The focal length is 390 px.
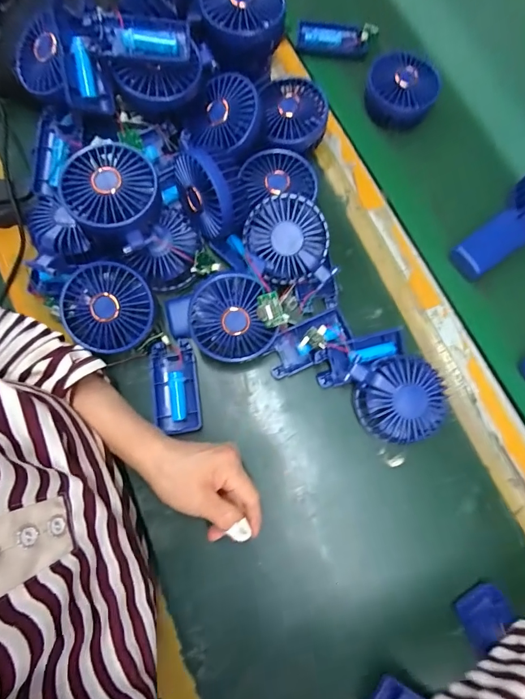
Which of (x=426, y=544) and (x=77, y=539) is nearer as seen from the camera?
(x=77, y=539)

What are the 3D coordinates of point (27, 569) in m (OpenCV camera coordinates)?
(-0.131, 0.123, 0.226)

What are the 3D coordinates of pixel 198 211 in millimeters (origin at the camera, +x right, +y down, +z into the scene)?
(-65, -143, 412)

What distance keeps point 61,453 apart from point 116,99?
374mm

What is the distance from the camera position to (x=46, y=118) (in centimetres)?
44.1

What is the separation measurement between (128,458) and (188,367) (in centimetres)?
11.2

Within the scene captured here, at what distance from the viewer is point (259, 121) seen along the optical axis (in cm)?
41.2

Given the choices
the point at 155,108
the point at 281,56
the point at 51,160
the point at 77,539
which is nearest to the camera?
the point at 77,539

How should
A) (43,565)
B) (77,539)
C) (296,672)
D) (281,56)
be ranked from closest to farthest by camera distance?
(43,565) → (77,539) → (296,672) → (281,56)

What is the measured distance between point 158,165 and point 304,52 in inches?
10.81

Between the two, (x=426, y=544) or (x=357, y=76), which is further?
(x=357, y=76)

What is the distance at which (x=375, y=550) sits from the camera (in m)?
0.371

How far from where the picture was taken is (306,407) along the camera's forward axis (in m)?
0.405

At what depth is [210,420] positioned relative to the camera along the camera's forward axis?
15.95 inches

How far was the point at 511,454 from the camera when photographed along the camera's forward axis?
1.264 ft

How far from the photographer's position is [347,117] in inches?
23.06

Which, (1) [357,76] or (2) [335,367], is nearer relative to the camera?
(2) [335,367]

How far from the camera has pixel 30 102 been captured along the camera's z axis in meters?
0.478

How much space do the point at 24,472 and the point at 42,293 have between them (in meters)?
0.248

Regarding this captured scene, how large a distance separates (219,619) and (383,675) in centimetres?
15.3

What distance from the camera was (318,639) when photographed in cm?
35.5

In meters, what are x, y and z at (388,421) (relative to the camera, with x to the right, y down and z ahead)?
(0.119, 0.067, 0.360)

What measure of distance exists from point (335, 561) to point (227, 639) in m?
0.120
